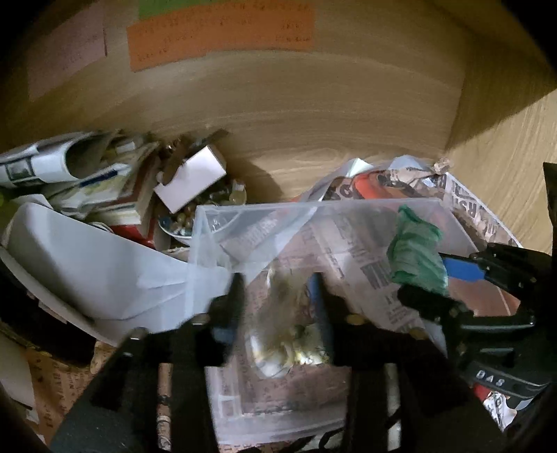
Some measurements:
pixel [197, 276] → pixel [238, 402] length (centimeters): 10.9
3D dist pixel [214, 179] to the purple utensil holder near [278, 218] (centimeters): purple utensil holder not found
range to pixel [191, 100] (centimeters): 19.8
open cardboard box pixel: not found
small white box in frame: yes
